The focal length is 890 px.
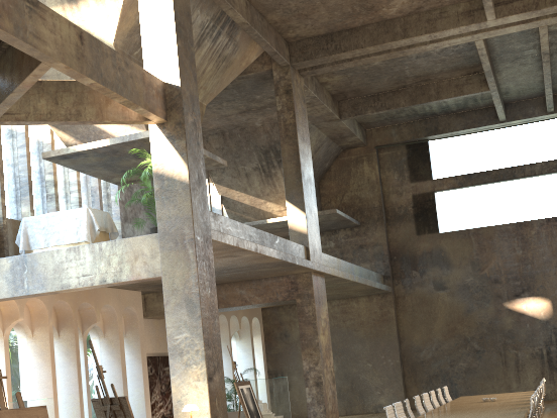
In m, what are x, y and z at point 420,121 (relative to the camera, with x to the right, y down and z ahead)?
(4.61, -2.82, 29.68)

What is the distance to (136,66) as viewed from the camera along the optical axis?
1325 centimetres

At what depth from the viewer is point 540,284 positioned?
28111mm

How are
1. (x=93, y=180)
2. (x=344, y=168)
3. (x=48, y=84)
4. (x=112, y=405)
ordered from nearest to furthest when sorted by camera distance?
(x=112, y=405) < (x=48, y=84) < (x=93, y=180) < (x=344, y=168)

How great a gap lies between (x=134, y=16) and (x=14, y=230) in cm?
474

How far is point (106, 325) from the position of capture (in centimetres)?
1984

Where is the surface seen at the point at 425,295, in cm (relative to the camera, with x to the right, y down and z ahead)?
(476, 283, 2912)

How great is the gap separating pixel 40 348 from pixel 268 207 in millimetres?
12265

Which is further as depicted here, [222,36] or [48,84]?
[222,36]

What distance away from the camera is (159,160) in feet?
45.9

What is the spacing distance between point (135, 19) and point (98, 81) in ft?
15.9

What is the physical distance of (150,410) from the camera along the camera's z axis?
20.6m

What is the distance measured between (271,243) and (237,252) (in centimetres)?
214

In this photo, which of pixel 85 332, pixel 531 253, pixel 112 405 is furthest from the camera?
pixel 531 253

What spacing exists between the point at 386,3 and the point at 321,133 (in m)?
8.23

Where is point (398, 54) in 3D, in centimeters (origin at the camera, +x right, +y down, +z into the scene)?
(281, -364, 2158)

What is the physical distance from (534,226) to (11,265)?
60.3 ft

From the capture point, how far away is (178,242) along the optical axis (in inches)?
539

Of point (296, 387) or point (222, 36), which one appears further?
point (296, 387)

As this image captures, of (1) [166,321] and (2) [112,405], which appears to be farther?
(1) [166,321]

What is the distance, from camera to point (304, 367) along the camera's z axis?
20.3m

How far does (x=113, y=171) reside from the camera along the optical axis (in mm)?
18721

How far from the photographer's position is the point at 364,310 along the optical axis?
29329 millimetres
